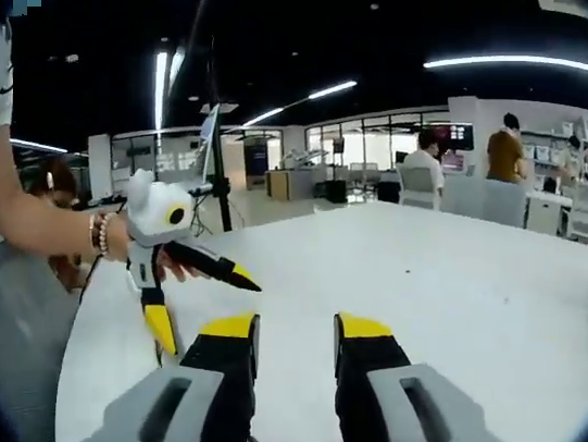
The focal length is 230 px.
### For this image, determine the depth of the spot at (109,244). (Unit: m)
Somewhere near 0.21 m.

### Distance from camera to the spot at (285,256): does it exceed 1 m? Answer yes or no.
no

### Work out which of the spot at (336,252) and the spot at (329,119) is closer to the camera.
The spot at (336,252) is in front.

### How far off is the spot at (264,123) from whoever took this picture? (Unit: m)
About 5.62 m from the camera.

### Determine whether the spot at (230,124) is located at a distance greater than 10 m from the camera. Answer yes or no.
no

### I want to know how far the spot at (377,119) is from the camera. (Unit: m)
The camera is 5.33 m from the spot at (377,119).

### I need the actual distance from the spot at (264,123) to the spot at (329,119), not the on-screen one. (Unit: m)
About 1.75 m.

